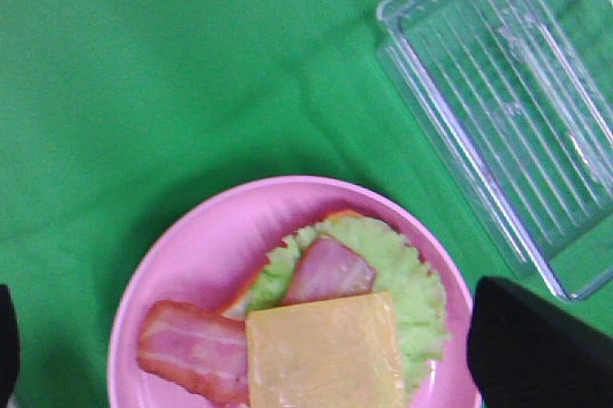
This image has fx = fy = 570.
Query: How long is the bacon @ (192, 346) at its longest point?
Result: About 6 cm.
